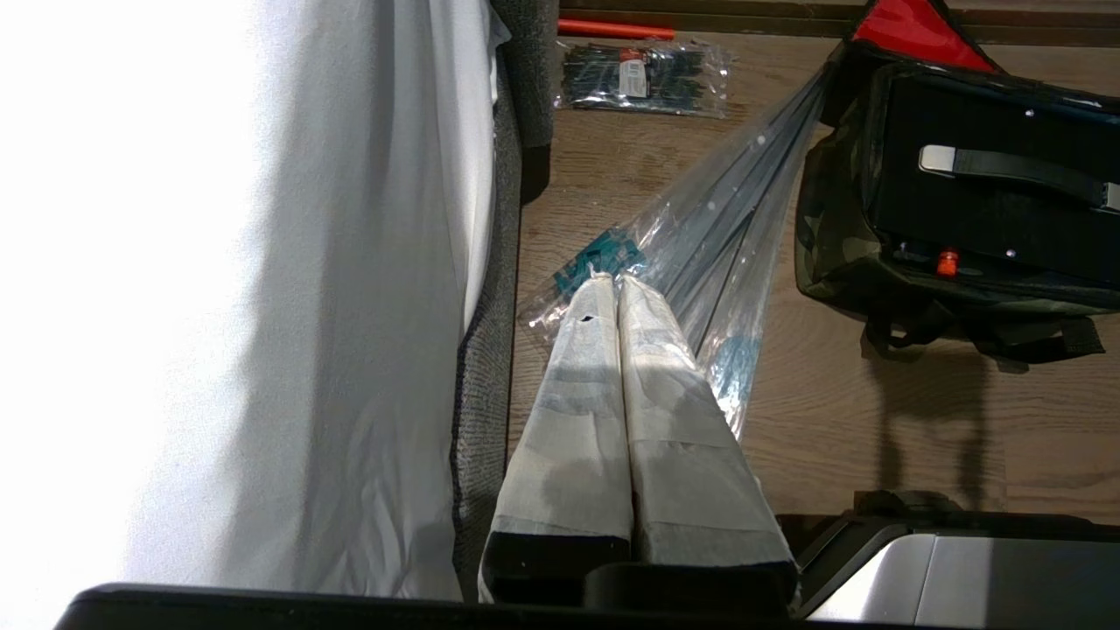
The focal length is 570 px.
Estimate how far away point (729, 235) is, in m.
0.677
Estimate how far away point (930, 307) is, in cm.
59.4
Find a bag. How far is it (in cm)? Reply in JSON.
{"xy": [958, 204], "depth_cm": 55.2}
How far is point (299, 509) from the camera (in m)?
0.147
